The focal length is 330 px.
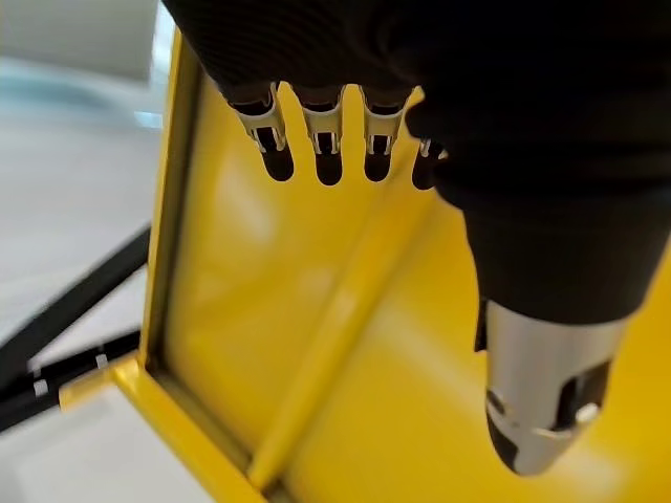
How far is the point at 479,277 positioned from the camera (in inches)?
2.60

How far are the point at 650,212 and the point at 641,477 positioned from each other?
19.4 cm

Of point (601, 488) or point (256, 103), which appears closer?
point (256, 103)

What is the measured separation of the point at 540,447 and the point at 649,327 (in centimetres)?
12.4

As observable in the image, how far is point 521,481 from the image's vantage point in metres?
0.190

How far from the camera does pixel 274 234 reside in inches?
9.15

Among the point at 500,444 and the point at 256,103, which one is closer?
the point at 500,444

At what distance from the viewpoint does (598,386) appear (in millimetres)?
61

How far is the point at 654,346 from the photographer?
0.488ft

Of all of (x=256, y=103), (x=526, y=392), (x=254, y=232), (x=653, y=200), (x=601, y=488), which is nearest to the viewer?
(x=653, y=200)

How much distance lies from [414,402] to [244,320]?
0.153 meters

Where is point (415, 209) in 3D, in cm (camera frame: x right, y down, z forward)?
(3.9, -3.3, 17.6)

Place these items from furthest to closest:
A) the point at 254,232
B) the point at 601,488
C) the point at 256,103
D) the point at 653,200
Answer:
the point at 254,232
the point at 601,488
the point at 256,103
the point at 653,200

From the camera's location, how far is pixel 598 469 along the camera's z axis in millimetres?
171

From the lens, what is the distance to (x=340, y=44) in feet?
0.214

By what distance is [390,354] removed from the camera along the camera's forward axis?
21.0cm

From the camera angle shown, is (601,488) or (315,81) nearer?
(315,81)

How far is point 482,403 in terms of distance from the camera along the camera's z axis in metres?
0.190

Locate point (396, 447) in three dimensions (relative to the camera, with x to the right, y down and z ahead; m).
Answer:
(0.037, 0.122, 0.226)

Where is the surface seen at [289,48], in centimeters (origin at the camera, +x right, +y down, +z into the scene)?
(-1.1, -4.6, 6.8)

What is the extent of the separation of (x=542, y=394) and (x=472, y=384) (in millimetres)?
137

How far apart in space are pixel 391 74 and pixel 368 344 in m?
0.171

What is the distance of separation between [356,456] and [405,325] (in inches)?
4.67
